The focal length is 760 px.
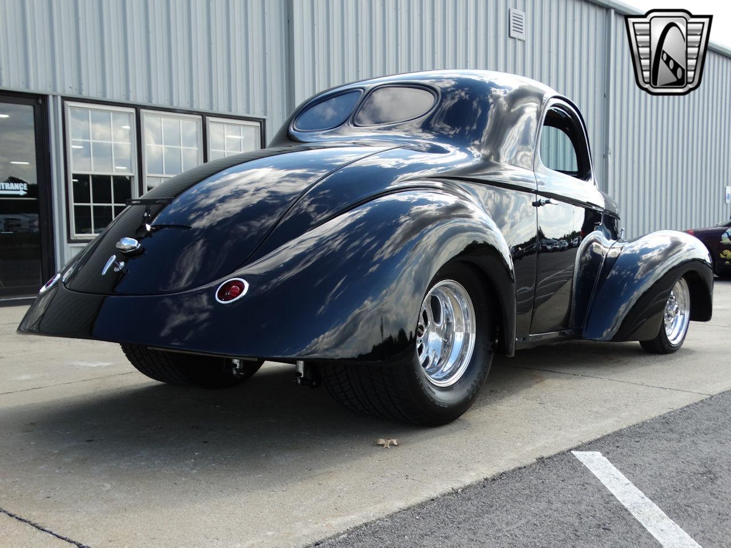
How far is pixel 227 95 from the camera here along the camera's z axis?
10.8 metres

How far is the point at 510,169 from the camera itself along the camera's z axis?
13.8ft

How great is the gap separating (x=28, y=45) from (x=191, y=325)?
7327 millimetres

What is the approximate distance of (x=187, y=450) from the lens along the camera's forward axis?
314cm

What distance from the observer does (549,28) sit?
16.4m

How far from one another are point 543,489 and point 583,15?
54.6ft

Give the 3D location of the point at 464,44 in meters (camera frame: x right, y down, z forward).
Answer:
(1.87, -4.35, 14.36)

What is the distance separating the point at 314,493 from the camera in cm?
265

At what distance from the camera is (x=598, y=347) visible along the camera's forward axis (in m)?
5.90

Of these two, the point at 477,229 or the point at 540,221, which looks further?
the point at 540,221

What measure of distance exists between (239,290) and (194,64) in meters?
8.25

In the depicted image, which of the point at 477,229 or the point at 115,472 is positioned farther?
the point at 477,229

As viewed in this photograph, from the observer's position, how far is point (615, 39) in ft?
59.5

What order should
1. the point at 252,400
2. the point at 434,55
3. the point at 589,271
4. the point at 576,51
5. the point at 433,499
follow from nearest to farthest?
the point at 433,499, the point at 252,400, the point at 589,271, the point at 434,55, the point at 576,51

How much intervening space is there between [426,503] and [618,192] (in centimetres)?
1699

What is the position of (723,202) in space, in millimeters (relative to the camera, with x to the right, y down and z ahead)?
(10599, -2120, 22406)

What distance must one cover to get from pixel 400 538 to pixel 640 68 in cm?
1857

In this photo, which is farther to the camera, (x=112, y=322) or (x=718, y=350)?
(x=718, y=350)

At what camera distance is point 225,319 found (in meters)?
2.85

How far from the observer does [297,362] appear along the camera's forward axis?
2959 mm

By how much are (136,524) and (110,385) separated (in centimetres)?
229

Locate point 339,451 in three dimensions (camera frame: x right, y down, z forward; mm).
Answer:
(-108, 734, 3135)

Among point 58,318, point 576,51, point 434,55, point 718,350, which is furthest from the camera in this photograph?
point 576,51
